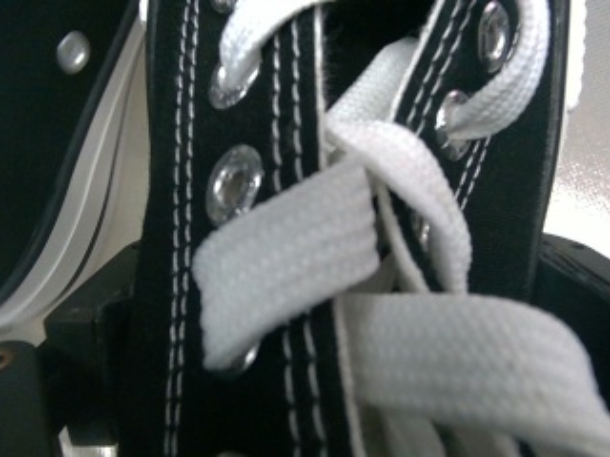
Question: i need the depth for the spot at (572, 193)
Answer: 316 mm

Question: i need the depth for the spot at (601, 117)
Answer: 314 mm

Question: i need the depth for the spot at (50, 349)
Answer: 66 mm

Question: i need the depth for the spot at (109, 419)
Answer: 68 mm

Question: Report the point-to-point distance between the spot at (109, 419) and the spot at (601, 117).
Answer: 379 mm

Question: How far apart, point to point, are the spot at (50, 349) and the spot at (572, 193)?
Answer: 355 mm

